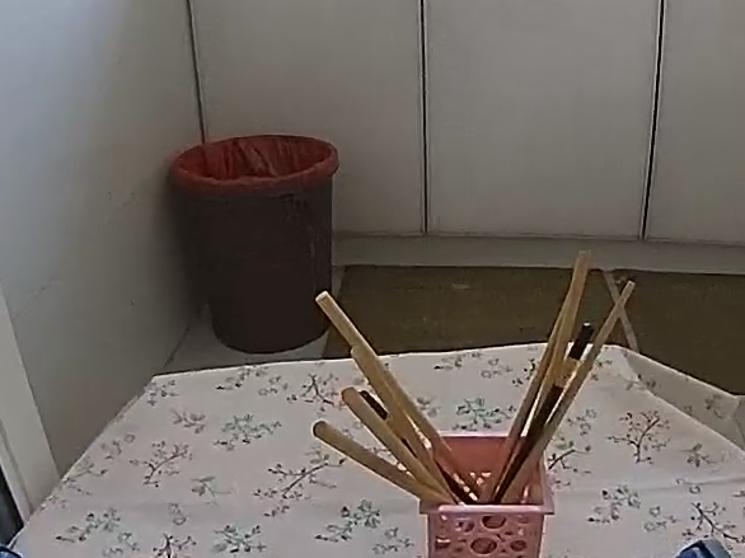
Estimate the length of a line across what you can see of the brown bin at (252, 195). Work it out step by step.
Real size: about 22.5 cm
Edges: (187, 244), (331, 244)
Size in the image = 331 - 187 = 144 px
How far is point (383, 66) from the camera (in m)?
1.27
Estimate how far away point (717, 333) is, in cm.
124.2
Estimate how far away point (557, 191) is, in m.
1.35
